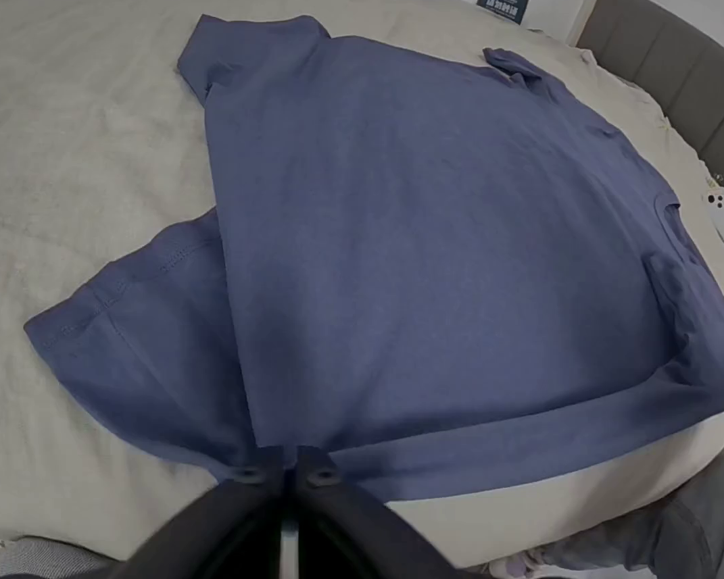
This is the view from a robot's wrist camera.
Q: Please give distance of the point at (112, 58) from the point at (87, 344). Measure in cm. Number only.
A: 31.3
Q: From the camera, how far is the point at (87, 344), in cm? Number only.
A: 13.6
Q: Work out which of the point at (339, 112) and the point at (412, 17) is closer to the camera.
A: point at (339, 112)
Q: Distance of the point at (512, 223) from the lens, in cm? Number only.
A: 26.9
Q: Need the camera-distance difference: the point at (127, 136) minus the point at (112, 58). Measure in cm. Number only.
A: -5.6
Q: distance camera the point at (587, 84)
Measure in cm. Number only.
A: 66.7
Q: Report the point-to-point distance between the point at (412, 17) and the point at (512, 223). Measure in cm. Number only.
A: 53.9
